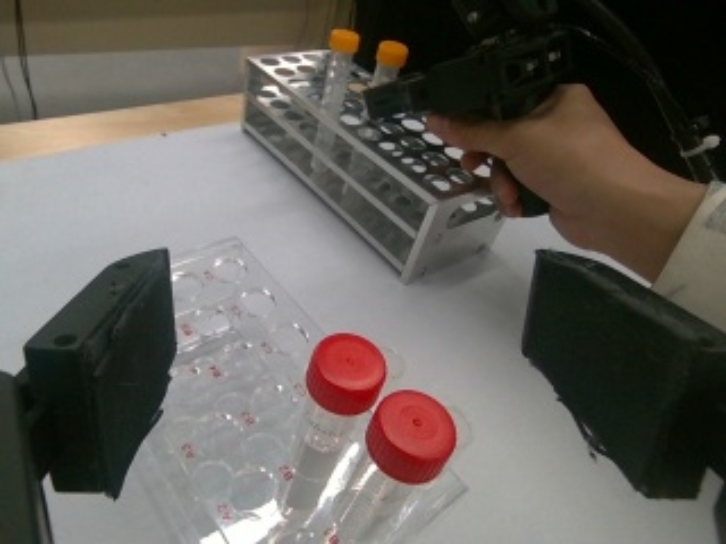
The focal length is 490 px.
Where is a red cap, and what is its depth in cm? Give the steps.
Location: (348, 363)
Edge pixels: (333, 412), (358, 337)
Size in pixels = √((358 - 333)² + (412 - 337)²) = 79 px
Actual size ≈ 2.2 cm
Distance = focal length · actual size / size in pixels = 490 · 2.2 / 79 = 13.6 cm
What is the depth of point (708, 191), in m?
0.249
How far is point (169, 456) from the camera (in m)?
0.171
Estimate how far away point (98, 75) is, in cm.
218.5
